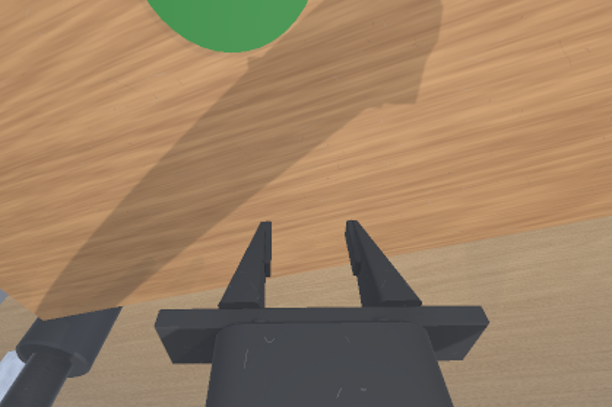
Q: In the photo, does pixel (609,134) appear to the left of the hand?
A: No.
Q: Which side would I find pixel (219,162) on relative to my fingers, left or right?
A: Left.
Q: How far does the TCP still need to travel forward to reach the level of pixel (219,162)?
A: Around 0.102 m.
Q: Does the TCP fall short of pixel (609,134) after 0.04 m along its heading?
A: Yes.
